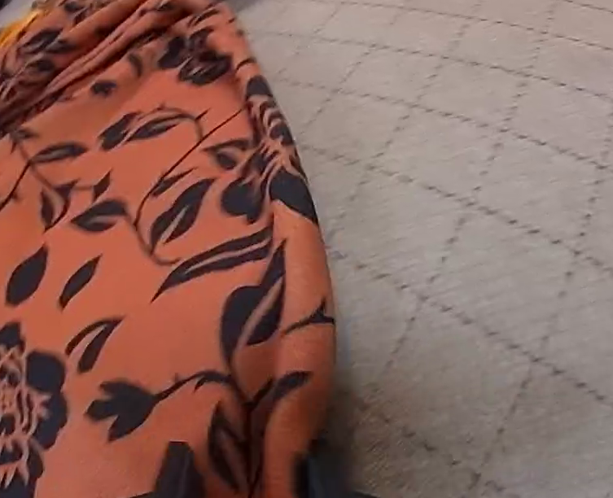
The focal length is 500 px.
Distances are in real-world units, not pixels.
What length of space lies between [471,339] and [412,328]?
0.062 feet

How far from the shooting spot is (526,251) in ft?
0.497

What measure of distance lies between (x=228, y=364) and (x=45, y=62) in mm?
284

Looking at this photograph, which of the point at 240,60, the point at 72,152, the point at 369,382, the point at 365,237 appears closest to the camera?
the point at 369,382

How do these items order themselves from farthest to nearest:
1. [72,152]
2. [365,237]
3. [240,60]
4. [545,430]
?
[72,152]
[240,60]
[365,237]
[545,430]

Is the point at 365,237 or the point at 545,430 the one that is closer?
the point at 545,430

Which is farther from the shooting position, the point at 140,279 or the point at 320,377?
the point at 140,279

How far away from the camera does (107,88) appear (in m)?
0.270

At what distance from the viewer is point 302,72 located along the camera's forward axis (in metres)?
0.234

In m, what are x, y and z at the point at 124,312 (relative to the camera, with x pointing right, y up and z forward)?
(-0.067, -0.023, 0.176)

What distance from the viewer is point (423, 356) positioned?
0.480 ft

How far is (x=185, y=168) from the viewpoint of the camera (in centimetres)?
21.3

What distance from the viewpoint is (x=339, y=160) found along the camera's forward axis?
19.5 cm

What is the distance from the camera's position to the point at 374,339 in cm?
15.4

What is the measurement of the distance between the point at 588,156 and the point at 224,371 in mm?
148

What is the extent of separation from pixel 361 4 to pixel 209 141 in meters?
0.120

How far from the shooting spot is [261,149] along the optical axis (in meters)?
0.193

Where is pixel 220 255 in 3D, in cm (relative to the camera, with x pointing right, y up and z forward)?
(-3.0, -0.2, 17.6)

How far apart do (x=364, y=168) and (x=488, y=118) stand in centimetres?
5.4

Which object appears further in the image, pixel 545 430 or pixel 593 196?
pixel 593 196

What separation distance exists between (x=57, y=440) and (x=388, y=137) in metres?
0.172

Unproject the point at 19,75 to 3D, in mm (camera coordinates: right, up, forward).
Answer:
(-203, 136, 309)

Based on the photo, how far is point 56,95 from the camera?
0.319 m
